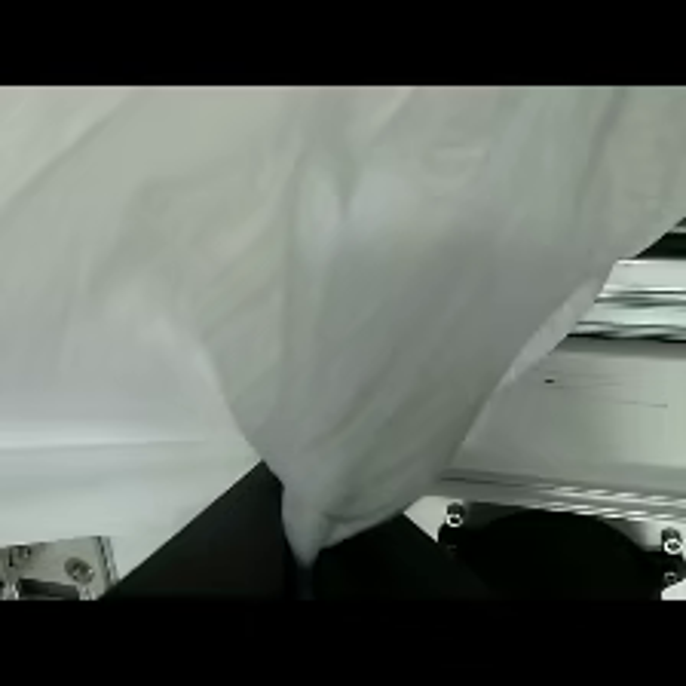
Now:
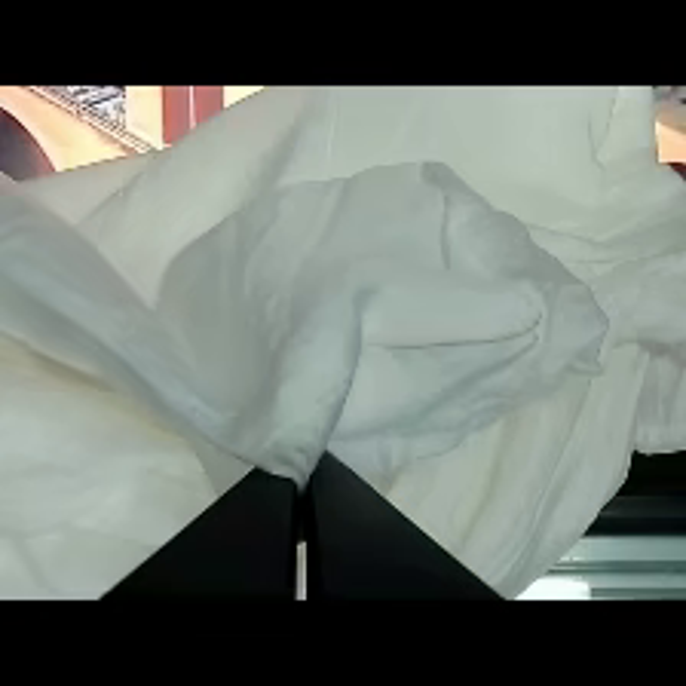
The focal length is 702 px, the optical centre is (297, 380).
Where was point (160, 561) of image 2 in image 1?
on the gripper
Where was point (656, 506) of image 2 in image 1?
out of view
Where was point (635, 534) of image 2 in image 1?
out of view
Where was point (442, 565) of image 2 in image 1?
on the gripper
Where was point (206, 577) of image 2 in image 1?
on the gripper
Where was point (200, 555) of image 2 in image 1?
on the gripper
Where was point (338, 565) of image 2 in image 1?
on the gripper
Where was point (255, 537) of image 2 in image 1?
on the gripper
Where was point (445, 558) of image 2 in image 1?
on the gripper
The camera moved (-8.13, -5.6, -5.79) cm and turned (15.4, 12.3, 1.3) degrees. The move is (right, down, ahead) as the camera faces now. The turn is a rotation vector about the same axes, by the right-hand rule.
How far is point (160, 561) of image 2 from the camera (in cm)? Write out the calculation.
Same point in image 1: it moves with the camera, so can't triangulate
Depth: about 10.6 cm
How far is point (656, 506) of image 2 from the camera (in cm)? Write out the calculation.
Same point in image 1: out of view, so can't triangulate
Depth: about 38.5 cm
